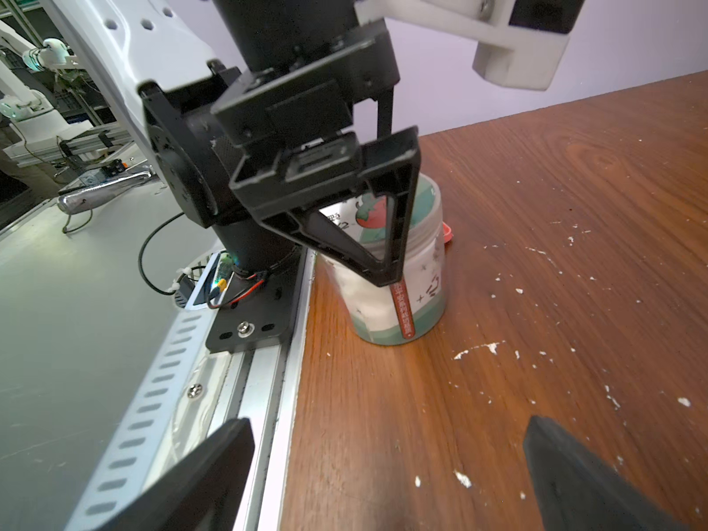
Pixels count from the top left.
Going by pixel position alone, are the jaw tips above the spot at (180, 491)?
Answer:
Yes
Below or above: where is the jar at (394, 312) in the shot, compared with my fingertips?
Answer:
Above
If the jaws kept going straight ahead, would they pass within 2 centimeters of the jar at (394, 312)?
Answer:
No
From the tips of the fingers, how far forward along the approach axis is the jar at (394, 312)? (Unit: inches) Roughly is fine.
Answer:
~4 inches
